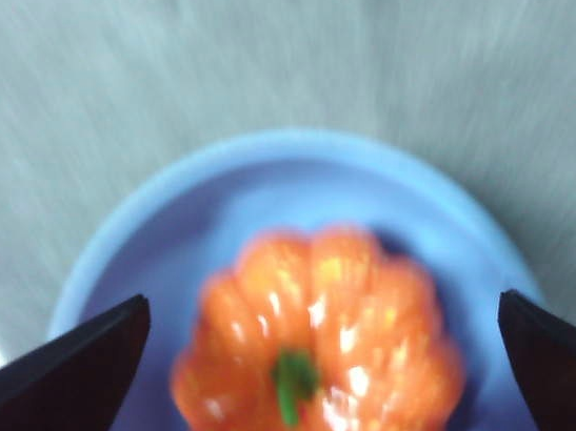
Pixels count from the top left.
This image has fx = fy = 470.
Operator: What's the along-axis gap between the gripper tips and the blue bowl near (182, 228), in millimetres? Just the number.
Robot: 32
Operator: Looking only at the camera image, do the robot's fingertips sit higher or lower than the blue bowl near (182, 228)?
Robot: lower
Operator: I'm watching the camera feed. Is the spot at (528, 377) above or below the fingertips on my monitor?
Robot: below
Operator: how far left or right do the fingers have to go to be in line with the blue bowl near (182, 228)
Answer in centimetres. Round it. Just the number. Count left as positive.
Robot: 5
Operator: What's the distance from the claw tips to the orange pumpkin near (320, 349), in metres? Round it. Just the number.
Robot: 0.01
